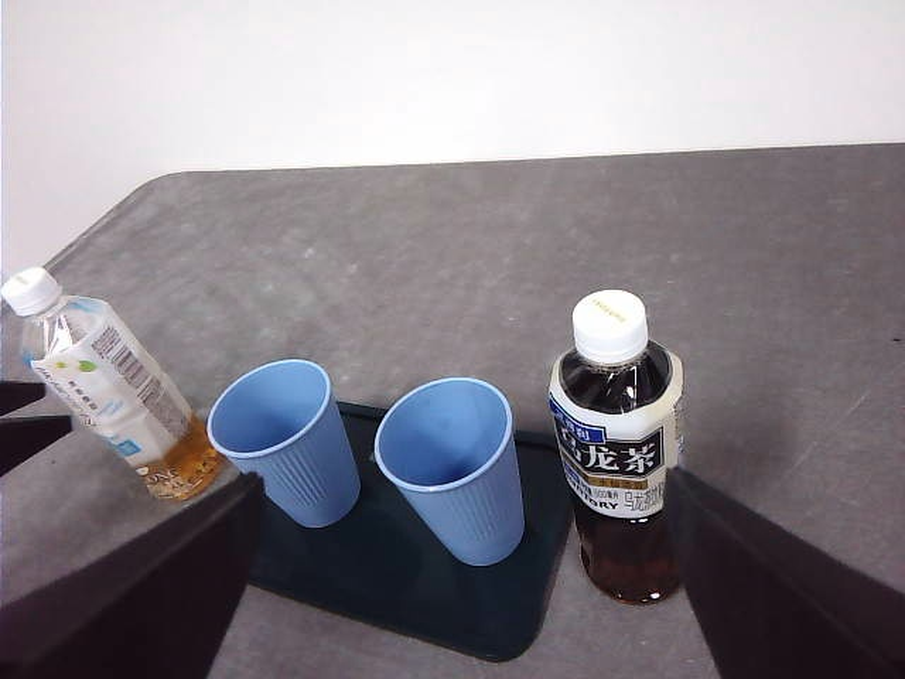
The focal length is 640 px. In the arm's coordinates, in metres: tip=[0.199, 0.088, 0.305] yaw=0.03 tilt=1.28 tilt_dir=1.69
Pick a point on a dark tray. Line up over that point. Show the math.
Dark tray: at (378, 569)
Going straight down, the gripper lands: below the image
Gap right in the image ≈ -0.136 m
Gap up in the image ≈ 0.160 m
Image right, in the arm's axes = (cos(yaw), sin(yaw)) = (cos(0.03), sin(0.03)) = (1.000, 0.030)
Image up, in the arm's axes = (-sin(yaw), cos(yaw)) = (-0.030, 1.000)
Move = gap right × image right + gap up × image up = -0.136 × (1.000, 0.030) + 0.160 × (-0.030, 1.000) = (-0.141, 0.156) m
Goal = tip + move = (0.199, 0.088) + (-0.141, 0.156) = (0.058, 0.244) m
Distance to move = √((-0.141)² + 0.156²) = 0.210 m
Lined up to begin with (within 0.02 m)? 0.210 ≥ 0.02, so no
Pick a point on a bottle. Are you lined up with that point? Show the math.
Bottle: at (79, 347)
Going straight down, the gripper lands: below the image
Gap right in the image ≈ -0.279 m
Gap up in the image ≈ 0.233 m
Image right, in the arm's axes = (cos(yaw), sin(yaw)) = (cos(0.03), sin(0.03)) = (1.000, 0.030)
Image up, in the arm's axes = (-sin(yaw), cos(yaw)) = (-0.030, 1.000)
Move = gap right × image right + gap up × image up = -0.279 × (1.000, 0.030) + 0.233 × (-0.030, 1.000) = (-0.286, 0.225) m
Goal = tip + move = (0.199, 0.088) + (-0.286, 0.225) = (-0.087, 0.313) m
Distance to move = √((-0.286)² + 0.225²) = 0.364 m
Lined up (within 0.02 m)? 0.364 ≥ 0.02, so no
